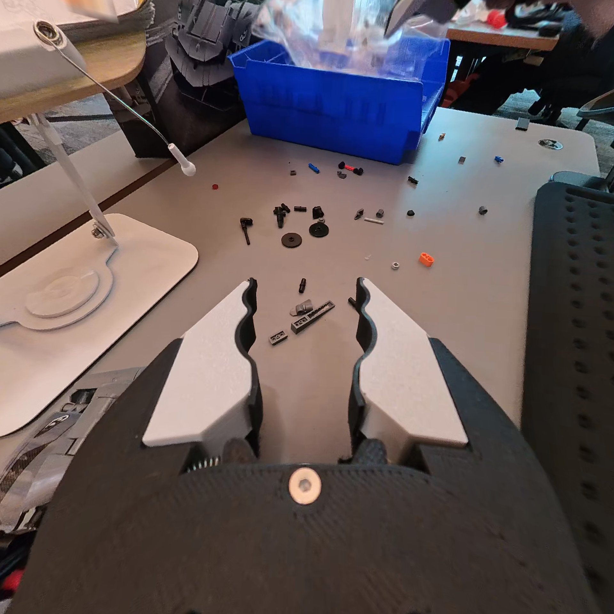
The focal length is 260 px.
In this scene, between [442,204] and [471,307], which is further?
[442,204]

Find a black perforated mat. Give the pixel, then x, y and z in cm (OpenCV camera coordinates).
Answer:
[578,332], at (22.2, 2.1, 21.1)

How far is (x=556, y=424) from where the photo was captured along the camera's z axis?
0.176 metres

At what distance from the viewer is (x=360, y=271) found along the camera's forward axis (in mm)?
277

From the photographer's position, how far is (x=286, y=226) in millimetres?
320

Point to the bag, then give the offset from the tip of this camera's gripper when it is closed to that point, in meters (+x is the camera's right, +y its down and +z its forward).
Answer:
(299, 33), offset (-0.010, -0.337, 0.181)

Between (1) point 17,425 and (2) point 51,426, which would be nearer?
(2) point 51,426

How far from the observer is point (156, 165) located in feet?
1.325

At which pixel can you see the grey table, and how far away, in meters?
(465, 332), 0.235 meters

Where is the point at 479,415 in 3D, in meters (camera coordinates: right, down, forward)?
(0.044, 0.028, 0.066)

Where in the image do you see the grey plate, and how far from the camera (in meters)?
(277, 338), 0.228 meters

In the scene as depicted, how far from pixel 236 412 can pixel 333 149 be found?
45.2cm

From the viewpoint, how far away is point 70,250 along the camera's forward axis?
29.2cm

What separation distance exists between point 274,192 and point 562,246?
336mm

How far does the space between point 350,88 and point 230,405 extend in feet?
1.367

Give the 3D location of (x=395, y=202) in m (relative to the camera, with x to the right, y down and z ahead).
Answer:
(0.118, -0.140, 0.344)

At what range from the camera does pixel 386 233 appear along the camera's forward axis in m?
0.310

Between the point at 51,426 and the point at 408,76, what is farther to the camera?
the point at 408,76

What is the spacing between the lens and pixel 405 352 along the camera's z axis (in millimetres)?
85

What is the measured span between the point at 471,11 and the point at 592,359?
173.8 centimetres

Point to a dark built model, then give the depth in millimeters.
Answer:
(199, 50), 372 millimeters

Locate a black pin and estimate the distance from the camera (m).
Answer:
(301, 286), 0.260 m

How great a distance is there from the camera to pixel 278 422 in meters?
0.194
